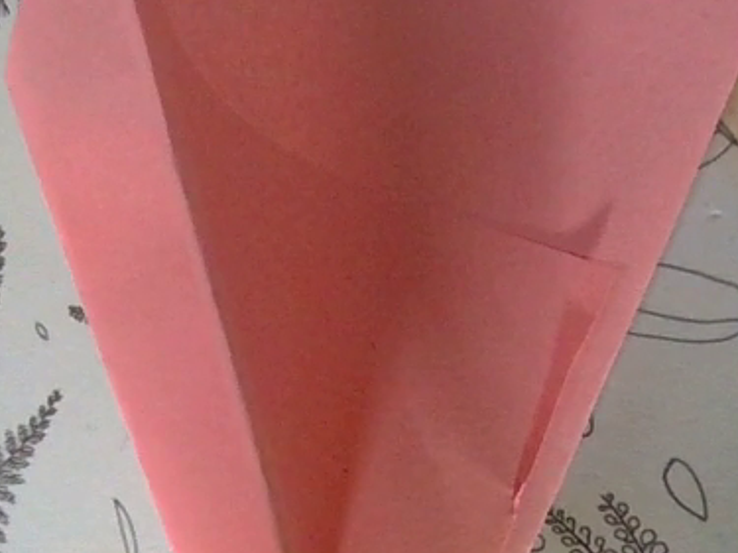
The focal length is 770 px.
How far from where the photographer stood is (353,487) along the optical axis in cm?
9.8

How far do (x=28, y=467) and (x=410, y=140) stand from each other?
0.078m

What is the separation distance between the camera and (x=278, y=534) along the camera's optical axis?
0.330ft

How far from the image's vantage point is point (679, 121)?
8.8 cm

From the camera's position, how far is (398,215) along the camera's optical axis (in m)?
0.097

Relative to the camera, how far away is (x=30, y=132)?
0.118 m

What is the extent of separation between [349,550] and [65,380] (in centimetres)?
5.1

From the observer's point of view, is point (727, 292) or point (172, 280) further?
point (172, 280)

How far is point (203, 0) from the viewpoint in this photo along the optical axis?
0.351 feet

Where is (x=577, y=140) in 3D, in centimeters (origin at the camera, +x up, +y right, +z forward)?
(1.5, 2.3, 9.1)

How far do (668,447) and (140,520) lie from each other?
0.072 metres

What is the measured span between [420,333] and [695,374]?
0.031 m

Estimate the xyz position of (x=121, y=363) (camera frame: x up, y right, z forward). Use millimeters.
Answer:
(-13, -37, 110)

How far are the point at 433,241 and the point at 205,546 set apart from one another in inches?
2.09

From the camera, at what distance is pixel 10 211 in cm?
11.9

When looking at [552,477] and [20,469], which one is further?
[20,469]

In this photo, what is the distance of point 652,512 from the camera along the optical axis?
0.286ft

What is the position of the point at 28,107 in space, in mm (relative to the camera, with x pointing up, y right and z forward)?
(27, -53, 118)

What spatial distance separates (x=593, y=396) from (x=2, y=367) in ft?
0.294

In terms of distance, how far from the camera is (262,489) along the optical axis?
101mm
